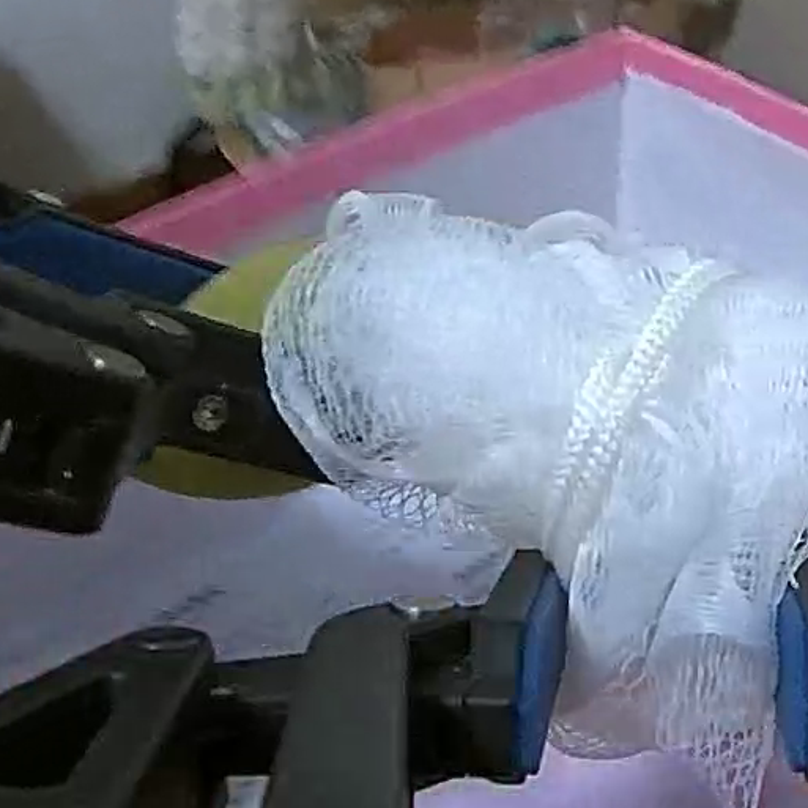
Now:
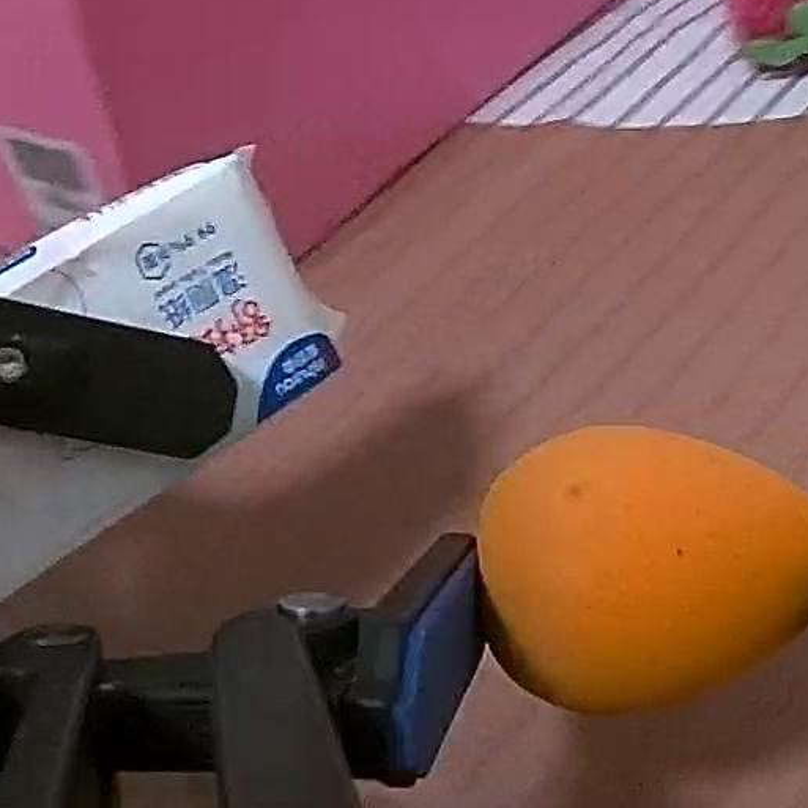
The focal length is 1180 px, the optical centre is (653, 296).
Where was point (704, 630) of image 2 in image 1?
out of view
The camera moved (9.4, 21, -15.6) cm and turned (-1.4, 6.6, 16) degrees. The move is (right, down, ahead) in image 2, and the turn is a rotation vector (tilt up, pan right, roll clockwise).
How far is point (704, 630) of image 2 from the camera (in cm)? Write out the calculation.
Same point in image 1: out of view, so can't triangulate
Depth by eye ≈ 13.0 cm
